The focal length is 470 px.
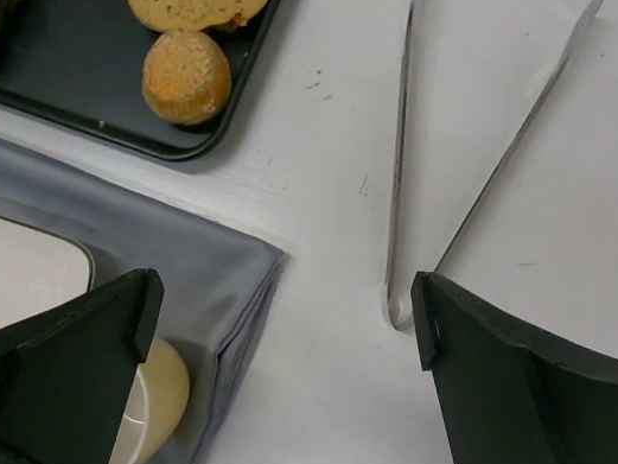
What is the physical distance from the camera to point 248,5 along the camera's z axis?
13.23 inches

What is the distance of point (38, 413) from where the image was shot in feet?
0.290

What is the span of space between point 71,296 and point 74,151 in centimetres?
11.8

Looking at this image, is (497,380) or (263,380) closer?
(497,380)

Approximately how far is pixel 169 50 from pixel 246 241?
144 mm

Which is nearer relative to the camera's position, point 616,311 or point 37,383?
point 37,383

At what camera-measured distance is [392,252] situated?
32.4cm

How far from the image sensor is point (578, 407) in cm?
6.5

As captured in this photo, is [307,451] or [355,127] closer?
[307,451]

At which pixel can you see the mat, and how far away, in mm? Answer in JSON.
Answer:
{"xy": [201, 272], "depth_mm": 320}

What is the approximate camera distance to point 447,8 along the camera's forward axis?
353mm

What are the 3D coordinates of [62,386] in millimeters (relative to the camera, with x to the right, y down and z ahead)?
(-52, 32, 97)

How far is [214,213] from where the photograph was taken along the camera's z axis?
13.27 inches

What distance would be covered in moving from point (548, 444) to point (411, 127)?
290 millimetres

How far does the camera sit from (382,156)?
33.7 cm

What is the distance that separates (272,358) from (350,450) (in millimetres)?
78

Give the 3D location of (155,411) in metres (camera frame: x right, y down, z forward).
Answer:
(-0.076, 0.089, 0.230)

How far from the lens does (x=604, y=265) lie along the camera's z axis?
316 mm
